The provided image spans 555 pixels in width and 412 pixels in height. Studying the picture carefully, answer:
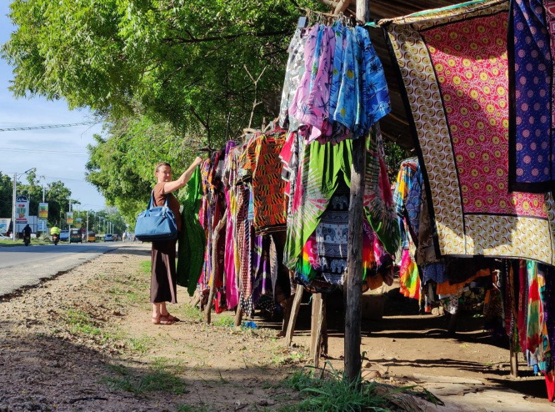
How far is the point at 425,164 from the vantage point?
328cm

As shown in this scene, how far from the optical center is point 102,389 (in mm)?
3596

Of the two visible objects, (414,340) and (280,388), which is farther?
(414,340)

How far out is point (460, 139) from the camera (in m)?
3.28

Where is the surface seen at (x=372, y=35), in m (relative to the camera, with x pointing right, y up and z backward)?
(0.79, 1.41, -4.26)

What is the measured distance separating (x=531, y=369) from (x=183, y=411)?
3.50 m

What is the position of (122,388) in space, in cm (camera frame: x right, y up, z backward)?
(-111, -130, -368)

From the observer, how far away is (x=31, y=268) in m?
13.5

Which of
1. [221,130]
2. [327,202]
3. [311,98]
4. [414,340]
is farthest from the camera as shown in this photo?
[221,130]

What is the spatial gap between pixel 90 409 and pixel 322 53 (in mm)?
2637

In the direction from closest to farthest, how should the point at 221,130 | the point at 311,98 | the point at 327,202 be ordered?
the point at 311,98, the point at 327,202, the point at 221,130

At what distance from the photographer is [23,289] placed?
9.02 m

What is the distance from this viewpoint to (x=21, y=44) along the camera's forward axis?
30.8ft

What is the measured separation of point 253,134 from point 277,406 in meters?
3.41

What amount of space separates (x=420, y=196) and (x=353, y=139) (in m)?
1.63

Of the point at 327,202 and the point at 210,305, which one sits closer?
the point at 327,202

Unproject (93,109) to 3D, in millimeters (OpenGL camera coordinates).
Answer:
(-3574, 1874, -10031)

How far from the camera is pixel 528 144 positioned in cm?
310

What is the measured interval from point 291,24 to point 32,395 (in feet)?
22.5

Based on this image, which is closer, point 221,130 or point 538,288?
point 538,288

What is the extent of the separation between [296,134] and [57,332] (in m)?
3.34

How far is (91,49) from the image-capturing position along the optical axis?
8.16m

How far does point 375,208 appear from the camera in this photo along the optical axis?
3.71 m
